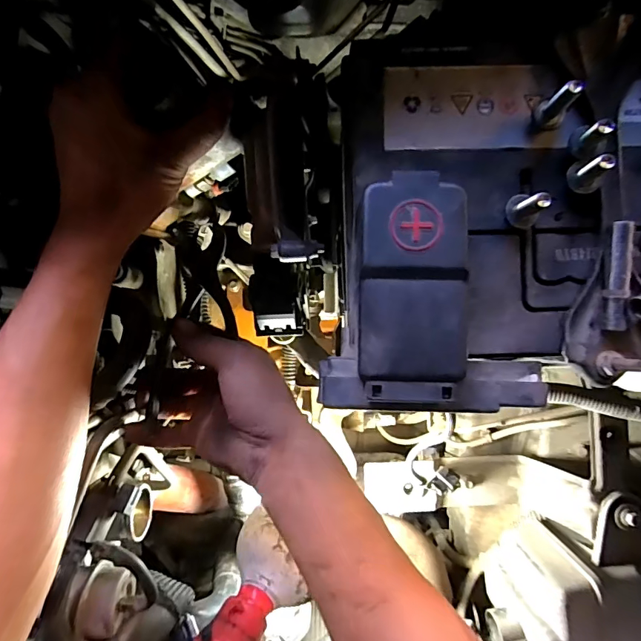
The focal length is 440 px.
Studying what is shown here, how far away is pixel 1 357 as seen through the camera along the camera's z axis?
226 millimetres

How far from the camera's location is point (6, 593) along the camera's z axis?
204mm

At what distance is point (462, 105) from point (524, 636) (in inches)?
18.93

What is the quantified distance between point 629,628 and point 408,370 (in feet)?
1.335

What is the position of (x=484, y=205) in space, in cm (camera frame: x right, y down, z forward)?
(8.3, -5.8, 22.1)

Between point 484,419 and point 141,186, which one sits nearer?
point 141,186

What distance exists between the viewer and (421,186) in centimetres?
18.3

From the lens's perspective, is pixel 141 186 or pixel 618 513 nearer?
pixel 141 186

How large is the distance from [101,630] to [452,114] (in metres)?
0.416

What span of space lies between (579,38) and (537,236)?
0.101 meters

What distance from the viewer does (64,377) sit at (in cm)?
23.8

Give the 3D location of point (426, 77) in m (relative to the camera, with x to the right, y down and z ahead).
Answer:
(0.054, -0.123, 0.223)

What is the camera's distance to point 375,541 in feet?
0.855

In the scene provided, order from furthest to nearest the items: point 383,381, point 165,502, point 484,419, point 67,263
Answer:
point 484,419, point 165,502, point 67,263, point 383,381

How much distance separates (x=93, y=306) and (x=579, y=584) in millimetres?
459

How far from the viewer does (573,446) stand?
0.488 metres

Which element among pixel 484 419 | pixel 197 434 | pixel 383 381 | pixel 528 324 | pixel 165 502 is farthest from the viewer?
pixel 484 419

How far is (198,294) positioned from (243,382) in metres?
0.130

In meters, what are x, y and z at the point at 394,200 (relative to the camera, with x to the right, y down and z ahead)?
(0.031, -0.050, 0.183)

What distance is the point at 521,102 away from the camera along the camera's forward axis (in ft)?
0.726

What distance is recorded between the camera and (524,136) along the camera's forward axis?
220 millimetres

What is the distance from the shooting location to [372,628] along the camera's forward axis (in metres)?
0.242

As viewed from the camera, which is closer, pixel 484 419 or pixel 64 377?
pixel 64 377
